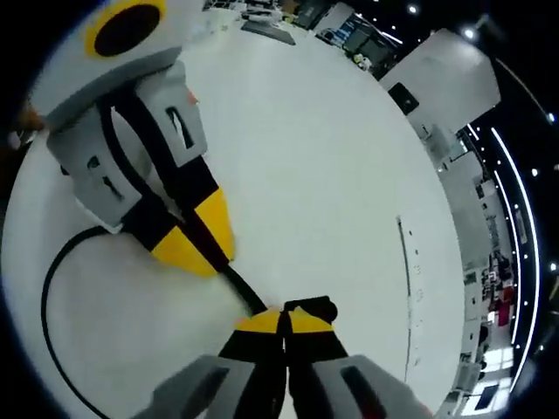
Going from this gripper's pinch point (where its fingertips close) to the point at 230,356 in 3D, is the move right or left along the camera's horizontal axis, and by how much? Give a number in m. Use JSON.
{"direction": "left", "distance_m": 0.032}

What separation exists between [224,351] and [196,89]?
0.821ft

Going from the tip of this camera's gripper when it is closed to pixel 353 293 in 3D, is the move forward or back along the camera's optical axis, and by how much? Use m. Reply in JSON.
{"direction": "forward", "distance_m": 0.035}

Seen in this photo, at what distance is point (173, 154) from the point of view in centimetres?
7.8

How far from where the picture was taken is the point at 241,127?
0.557 ft

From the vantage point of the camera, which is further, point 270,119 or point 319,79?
point 319,79

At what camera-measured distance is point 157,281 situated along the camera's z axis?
0.097 metres

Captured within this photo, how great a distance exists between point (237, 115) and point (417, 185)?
432 mm

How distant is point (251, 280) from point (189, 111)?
0.118 meters

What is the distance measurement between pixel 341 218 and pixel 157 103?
18.5 centimetres

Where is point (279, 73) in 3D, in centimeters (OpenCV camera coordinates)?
(-0.3, -26.9, 25.5)

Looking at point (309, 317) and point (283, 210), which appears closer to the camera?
point (309, 317)

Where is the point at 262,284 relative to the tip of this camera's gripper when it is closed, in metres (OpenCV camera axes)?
(-0.025, -0.009, 0.002)

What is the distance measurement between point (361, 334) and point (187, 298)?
0.546 ft

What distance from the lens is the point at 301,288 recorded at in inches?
5.57

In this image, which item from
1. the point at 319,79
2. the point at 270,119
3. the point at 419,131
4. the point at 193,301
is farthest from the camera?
the point at 419,131

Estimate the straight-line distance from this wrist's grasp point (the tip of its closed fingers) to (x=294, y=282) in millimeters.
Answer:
15

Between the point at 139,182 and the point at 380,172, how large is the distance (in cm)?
31.6

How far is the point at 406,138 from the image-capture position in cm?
49.0

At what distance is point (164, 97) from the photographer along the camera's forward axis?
0.213 ft

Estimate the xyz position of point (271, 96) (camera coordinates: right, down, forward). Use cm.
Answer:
(-1.5, -17.4, 21.2)

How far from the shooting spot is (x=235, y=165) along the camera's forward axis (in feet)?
0.499

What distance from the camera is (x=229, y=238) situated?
4.44 inches

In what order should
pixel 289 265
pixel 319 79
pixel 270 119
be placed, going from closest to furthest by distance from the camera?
pixel 289 265 < pixel 270 119 < pixel 319 79

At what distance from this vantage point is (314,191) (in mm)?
182

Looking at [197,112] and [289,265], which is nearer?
[197,112]

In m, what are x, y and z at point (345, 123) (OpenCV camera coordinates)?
(0.112, -0.173, 0.276)
